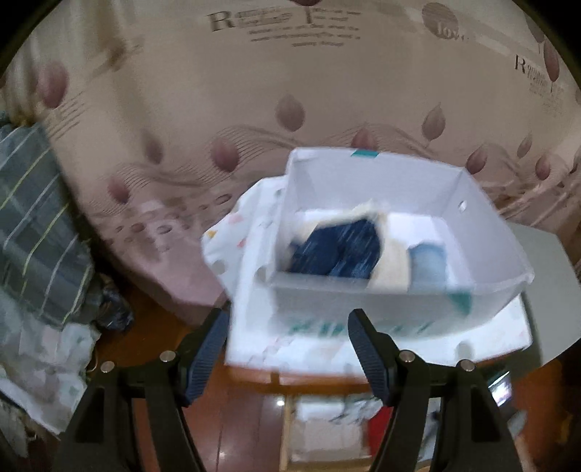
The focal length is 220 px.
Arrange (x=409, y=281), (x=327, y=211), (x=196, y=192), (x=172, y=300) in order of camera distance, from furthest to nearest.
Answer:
(x=172, y=300), (x=196, y=192), (x=327, y=211), (x=409, y=281)

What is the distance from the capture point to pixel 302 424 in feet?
1.079

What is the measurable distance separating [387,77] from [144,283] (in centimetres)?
84.2

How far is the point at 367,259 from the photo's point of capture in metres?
0.180

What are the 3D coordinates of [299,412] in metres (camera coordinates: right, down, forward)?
(0.023, 0.291, 0.320)

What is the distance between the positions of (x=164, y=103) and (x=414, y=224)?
0.510 metres

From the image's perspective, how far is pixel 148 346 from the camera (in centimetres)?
68.6

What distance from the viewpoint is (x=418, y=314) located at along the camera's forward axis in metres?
0.177

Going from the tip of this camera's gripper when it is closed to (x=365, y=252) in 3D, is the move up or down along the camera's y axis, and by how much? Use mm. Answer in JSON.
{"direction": "up", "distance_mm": 32}

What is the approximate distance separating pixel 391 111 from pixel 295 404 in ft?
1.867

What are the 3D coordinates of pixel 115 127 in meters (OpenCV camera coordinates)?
(-0.361, -0.257, 0.313)

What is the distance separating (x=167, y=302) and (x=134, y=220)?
30.1cm

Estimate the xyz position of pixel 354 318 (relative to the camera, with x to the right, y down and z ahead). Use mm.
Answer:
(34, 35, 105)

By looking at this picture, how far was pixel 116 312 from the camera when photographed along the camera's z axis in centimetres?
65.3

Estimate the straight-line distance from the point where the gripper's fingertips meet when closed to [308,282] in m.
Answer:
0.032

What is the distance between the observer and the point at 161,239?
1.693 feet

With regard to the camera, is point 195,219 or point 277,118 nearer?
point 277,118

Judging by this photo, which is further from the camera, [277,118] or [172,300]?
[172,300]

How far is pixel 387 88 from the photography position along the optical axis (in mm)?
295

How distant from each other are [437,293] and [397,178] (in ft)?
0.744

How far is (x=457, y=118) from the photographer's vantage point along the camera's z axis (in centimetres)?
29.4

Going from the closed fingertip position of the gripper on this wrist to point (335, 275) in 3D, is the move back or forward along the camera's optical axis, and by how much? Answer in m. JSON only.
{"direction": "forward", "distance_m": 0.046}

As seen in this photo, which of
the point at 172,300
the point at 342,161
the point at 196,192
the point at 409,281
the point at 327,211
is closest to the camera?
the point at 409,281

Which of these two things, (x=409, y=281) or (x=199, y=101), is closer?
(x=409, y=281)

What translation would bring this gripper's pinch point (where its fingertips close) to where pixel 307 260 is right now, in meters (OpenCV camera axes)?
(0.017, -0.025, 0.049)

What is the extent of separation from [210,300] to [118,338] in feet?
1.956

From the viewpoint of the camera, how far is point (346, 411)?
0.312 m
